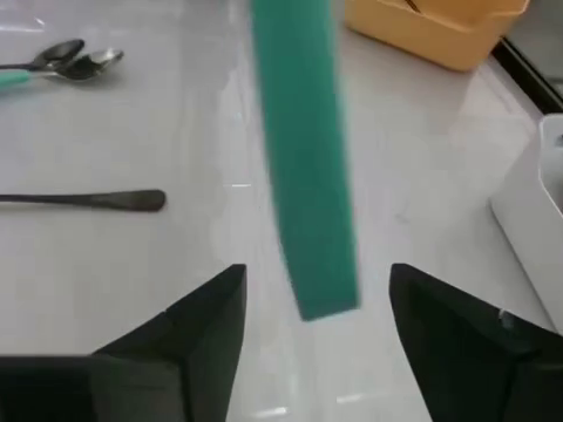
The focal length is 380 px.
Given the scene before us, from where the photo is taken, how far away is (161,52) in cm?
40.4

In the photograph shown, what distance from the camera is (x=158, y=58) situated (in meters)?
0.396

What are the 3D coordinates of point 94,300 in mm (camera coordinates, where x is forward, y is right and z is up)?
(232, -115, -55)

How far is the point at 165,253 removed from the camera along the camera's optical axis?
0.849 ft

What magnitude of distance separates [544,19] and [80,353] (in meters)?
3.423

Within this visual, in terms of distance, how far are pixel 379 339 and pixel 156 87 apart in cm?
30.0

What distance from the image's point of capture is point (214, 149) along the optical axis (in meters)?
0.325

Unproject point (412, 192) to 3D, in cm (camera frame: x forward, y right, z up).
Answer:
(32.5, 11.2, 1.5)

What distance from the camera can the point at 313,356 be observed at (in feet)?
0.752

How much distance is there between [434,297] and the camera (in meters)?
0.082

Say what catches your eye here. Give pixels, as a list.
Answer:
- mint-handled spoon (304,164)

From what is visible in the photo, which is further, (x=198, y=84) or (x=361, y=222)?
(x=198, y=84)

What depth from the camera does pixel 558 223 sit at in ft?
0.833

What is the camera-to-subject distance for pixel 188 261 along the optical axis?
257 millimetres

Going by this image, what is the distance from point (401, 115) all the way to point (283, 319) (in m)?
0.255

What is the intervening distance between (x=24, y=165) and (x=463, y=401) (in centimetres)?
32.5

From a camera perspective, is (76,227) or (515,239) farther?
(515,239)

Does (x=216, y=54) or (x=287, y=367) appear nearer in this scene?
(x=287, y=367)
